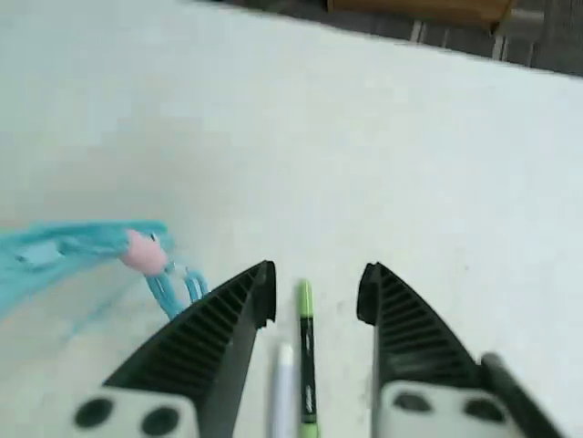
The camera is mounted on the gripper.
Question: What's the camera's distance to the spot at [338, 182] (millimeters)? Digits only.
Answer: 367

Question: Say whether the spot at [241, 21] is located less than 700mm from the camera that shot this. True or false?
Answer: true

Question: What's the z-distance of the spot at [82, 411] from the camera (millimeters)? Digits only.
Answer: 72

